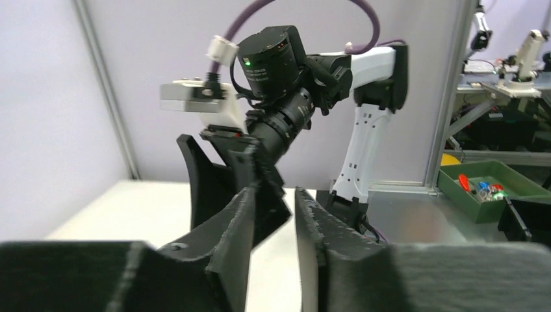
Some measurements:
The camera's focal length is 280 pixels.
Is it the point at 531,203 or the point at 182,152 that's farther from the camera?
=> That would be the point at 531,203.
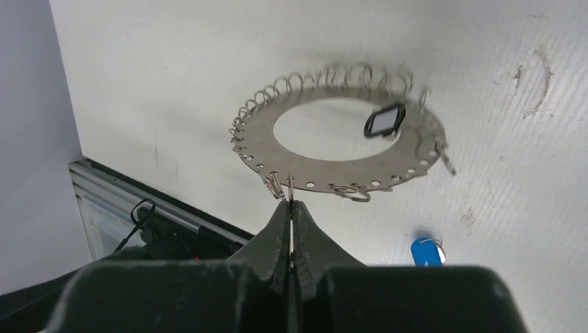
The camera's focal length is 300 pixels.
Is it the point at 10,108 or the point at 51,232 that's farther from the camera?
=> That would be the point at 51,232.
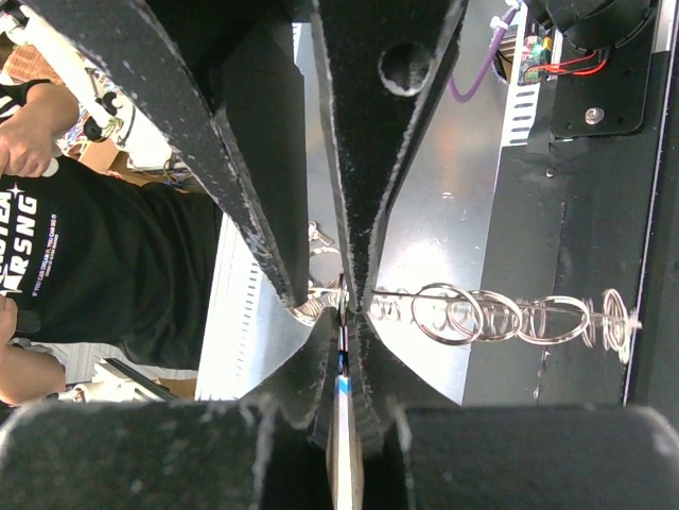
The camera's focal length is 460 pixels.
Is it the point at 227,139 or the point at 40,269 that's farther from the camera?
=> That would be the point at 40,269.
